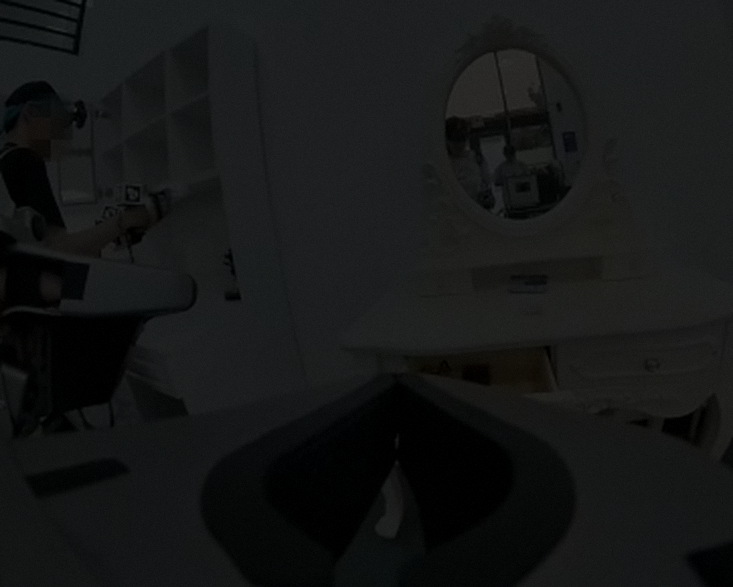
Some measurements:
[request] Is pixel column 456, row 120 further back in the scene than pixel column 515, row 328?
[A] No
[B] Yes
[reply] B
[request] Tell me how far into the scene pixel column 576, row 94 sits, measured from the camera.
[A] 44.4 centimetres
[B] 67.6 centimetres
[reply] B
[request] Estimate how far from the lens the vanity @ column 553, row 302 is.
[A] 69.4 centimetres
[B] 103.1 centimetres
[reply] A
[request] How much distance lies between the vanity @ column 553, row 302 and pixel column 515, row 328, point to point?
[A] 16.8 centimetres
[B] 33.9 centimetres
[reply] A
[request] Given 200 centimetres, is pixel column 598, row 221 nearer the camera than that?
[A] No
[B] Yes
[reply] B
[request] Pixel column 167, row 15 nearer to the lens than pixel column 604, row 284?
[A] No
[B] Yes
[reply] A
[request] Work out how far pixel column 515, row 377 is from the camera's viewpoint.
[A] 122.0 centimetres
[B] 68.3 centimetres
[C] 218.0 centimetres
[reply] B
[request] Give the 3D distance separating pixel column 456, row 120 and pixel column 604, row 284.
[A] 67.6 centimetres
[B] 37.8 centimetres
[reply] A
